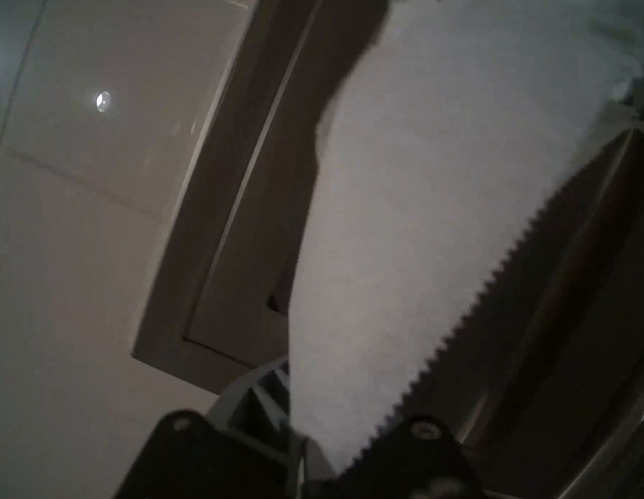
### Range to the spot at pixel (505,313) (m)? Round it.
0.17 metres

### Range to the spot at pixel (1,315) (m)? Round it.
0.17 metres

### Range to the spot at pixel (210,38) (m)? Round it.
0.15 metres

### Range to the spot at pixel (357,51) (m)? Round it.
0.15 metres

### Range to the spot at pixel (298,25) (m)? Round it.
0.14 metres

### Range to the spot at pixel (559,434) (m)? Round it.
0.18 metres

